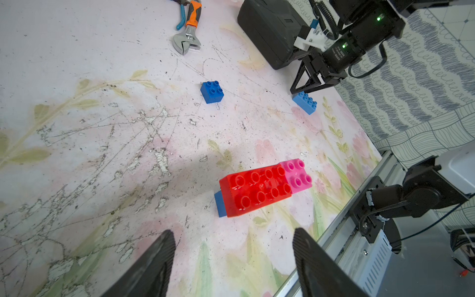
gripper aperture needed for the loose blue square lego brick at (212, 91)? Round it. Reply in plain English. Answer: About 4 cm across.
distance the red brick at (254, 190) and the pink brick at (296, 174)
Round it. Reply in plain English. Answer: Looks like 6 cm.
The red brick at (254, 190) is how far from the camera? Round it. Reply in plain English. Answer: It's 15 cm away.
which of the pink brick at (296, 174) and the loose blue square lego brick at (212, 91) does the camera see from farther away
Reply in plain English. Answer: The loose blue square lego brick is more distant.
